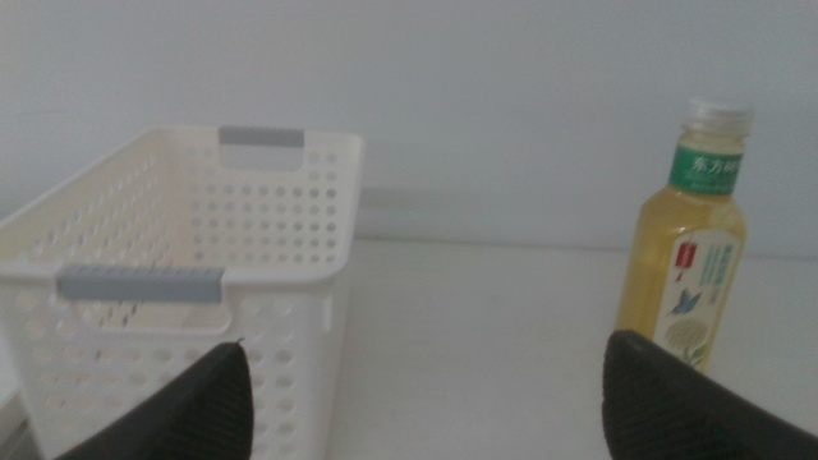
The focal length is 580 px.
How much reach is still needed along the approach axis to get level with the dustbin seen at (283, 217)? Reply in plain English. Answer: The approach depth from the fingertips to the dustbin seen at (283, 217) is about 41cm.
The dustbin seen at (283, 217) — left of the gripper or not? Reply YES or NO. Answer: YES
